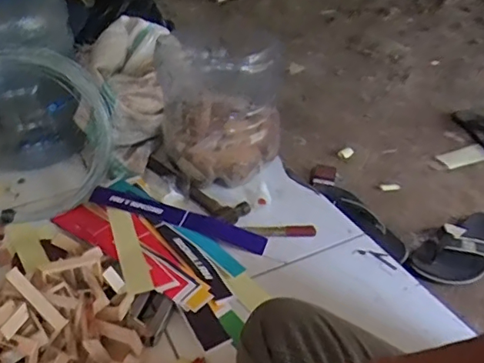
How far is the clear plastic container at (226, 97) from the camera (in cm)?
101.0
